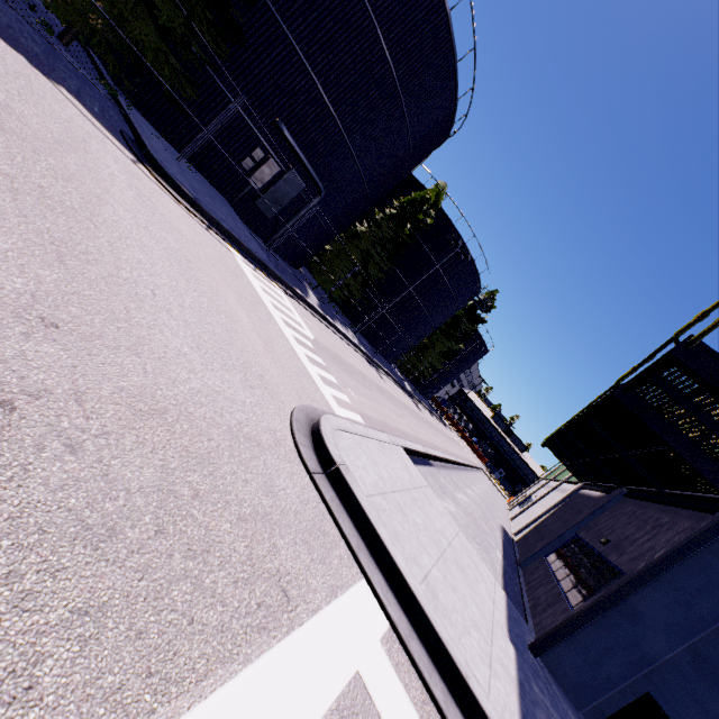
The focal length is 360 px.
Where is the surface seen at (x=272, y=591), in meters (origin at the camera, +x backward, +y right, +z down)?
(-2.79, -0.68, 1.80)

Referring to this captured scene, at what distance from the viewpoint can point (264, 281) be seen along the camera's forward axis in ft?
38.0

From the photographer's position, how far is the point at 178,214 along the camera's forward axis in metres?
8.31

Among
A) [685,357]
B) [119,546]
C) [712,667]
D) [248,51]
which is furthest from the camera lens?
[248,51]

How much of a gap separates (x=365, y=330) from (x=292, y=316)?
21.9 m

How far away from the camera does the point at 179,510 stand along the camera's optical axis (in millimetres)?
2582

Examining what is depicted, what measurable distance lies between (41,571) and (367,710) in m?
2.56

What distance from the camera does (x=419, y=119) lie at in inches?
707

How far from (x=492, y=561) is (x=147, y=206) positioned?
12477 millimetres

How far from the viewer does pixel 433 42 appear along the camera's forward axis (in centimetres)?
1540

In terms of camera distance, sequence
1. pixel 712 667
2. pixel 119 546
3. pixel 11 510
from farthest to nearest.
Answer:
pixel 712 667 > pixel 119 546 > pixel 11 510

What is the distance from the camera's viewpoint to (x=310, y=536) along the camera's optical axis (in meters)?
3.75

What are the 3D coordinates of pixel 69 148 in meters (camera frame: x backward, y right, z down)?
(-5.52, -4.46, -3.24)

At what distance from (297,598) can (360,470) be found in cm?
276

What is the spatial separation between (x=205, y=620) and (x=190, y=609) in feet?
0.39

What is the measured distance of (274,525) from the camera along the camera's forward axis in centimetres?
338

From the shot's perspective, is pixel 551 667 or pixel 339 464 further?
pixel 551 667

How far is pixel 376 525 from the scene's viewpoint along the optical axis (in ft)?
15.2

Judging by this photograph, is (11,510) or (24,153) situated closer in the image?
(11,510)

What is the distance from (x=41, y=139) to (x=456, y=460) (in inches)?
906

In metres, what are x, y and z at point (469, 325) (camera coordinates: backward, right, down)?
(-47.16, 14.37, -4.49)

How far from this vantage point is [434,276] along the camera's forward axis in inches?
1280

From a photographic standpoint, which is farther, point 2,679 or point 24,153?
point 24,153
